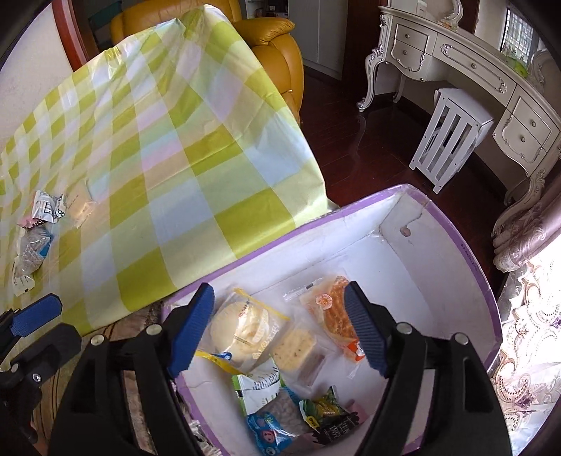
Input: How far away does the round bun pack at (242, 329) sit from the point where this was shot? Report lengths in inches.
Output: 8.0 in
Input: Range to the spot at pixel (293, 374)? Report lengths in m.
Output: 0.230 m
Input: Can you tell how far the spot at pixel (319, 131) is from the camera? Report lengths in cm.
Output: 117.2 cm
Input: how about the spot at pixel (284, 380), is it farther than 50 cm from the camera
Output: no
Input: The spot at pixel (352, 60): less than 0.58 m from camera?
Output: no
